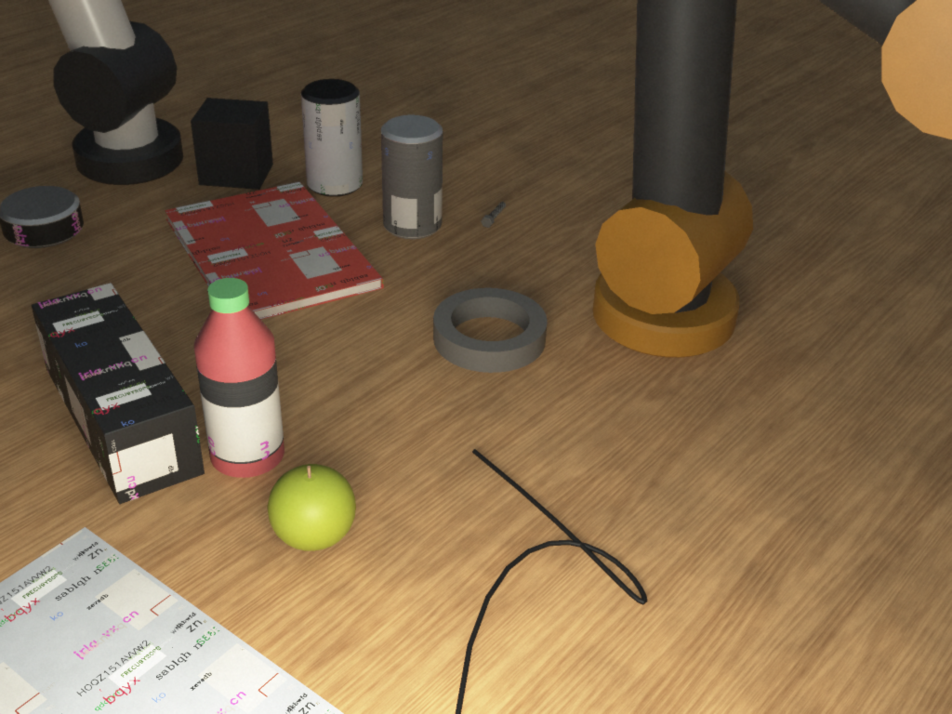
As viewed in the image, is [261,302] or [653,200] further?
[261,302]

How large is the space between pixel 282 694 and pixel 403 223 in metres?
0.61

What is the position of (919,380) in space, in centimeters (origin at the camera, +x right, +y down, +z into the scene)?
(42.0, 2.2, 108.3)

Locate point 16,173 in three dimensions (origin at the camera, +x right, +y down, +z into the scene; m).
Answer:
(-0.551, -0.220, 1.370)

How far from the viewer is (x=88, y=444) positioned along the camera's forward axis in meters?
0.97

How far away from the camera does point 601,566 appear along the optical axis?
874 mm

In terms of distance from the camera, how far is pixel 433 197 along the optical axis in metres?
1.25

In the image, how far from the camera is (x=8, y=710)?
0.76 meters

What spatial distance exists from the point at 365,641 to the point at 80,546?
0.796 ft

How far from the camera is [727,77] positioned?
0.99 m

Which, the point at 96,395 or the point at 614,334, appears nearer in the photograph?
the point at 96,395

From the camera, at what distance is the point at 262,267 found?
1.19 meters

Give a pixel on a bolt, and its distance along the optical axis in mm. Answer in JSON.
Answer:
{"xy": [493, 215], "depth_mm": 1300}

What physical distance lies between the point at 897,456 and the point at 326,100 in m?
0.71

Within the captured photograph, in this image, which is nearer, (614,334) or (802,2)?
(614,334)

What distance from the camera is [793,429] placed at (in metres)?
1.02

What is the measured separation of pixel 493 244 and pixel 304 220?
0.695ft

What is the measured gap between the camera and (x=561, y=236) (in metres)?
1.28
